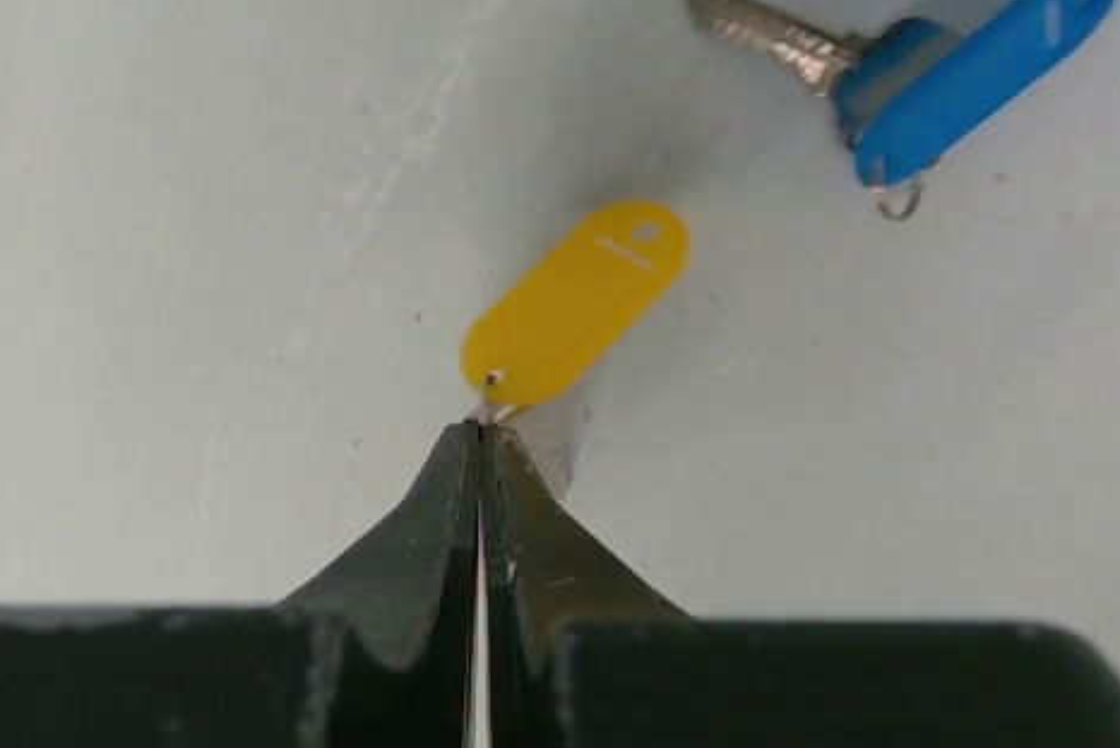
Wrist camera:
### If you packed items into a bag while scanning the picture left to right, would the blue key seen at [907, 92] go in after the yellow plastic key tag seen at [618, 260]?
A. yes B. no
A.

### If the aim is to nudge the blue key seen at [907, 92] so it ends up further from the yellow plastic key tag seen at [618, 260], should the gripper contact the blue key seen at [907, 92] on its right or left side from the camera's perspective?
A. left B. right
A.

